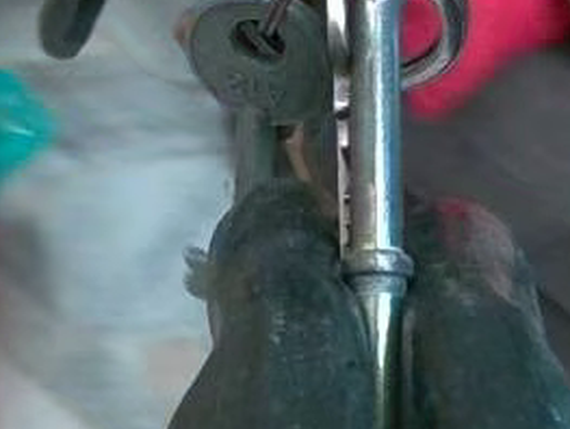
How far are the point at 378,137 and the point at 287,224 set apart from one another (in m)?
0.013

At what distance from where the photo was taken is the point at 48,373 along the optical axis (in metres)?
0.975

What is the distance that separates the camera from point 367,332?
77 millimetres

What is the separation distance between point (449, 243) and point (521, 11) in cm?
74.9

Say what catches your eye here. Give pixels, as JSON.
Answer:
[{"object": "keys", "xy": [317, 40]}]

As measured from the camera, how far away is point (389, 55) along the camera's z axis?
8.9 centimetres

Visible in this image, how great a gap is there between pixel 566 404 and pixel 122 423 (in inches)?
36.72

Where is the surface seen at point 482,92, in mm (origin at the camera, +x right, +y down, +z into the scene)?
(191, -118, 846)

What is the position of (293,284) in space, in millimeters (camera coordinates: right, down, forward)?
(1, 6, 77)

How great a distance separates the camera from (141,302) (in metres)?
1.046

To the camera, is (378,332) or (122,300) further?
(122,300)

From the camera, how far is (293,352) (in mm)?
68

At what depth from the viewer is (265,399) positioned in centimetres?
6.4

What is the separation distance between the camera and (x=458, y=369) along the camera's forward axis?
0.216 feet

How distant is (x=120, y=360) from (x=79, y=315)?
0.078 metres

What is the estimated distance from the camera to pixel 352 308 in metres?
0.077
